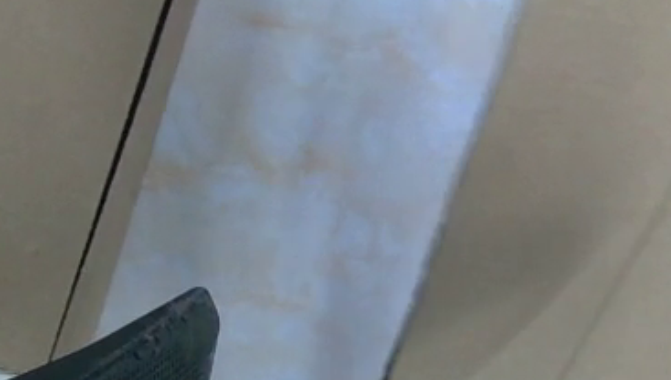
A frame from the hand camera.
how much farther is the spot at (664, 214) compared to the spot at (191, 331)
[A] 0.27 m
[B] 0.06 m
[C] 0.03 m
[D] 0.13 m
[C]
Determine whether the spot at (116, 190) is positioned at a distance of less than 0.2 m from the camera.
[A] No
[B] Yes
[A]
Give the depth of the spot at (37, 240) relative to the camera.
[A] 0.34 m
[B] 0.23 m
[B]
Compared with the spot at (287, 168), is the spot at (500, 229) farther from the camera?
[A] Yes
[B] No
[B]
Depth reading at the spot at (436, 158)?
[A] 0.32 m
[B] 0.15 m
[C] 0.07 m
[D] 0.71 m
[A]
